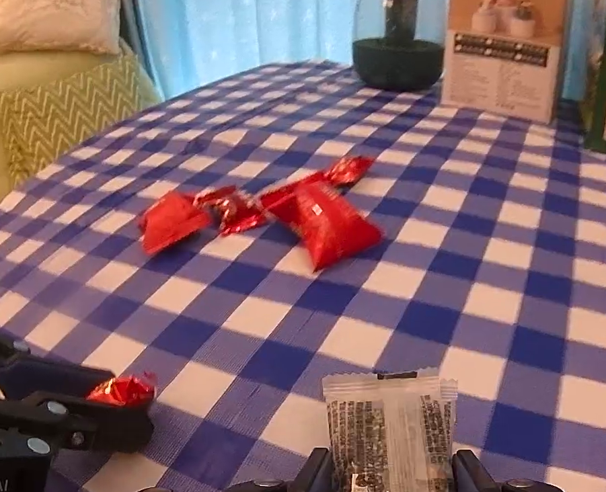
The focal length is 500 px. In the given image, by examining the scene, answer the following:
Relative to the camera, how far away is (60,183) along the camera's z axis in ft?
1.46

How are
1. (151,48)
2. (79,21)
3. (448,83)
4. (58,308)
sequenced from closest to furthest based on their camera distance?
1. (58,308)
2. (448,83)
3. (79,21)
4. (151,48)

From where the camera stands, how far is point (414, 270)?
276 mm

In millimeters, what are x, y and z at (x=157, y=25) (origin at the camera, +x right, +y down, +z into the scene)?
(-452, -669, 1372)

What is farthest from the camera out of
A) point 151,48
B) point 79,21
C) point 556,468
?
point 151,48

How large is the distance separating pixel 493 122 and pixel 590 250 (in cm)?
25.3

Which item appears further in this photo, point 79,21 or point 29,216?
point 79,21

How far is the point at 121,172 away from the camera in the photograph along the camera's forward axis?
450mm

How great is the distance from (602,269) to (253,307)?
20.5 centimetres

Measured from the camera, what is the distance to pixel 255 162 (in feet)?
1.41

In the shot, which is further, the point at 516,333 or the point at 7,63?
the point at 7,63

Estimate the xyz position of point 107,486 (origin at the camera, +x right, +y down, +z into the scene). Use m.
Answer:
(-0.080, 0.089, 0.171)

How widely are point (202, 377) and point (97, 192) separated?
26.1 cm

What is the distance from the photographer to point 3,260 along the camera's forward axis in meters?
0.34

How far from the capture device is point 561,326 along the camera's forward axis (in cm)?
22.6

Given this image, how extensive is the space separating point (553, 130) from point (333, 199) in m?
0.33

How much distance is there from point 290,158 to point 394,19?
314 mm

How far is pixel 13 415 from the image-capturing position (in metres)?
0.12

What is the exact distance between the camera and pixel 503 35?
1.630 ft

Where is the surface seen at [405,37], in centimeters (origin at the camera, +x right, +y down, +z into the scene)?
(12.2, -28.1, 61.9)

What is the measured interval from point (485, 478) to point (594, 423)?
11.4 centimetres

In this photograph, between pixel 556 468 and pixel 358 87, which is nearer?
pixel 556 468

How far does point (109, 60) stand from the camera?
1.28 m
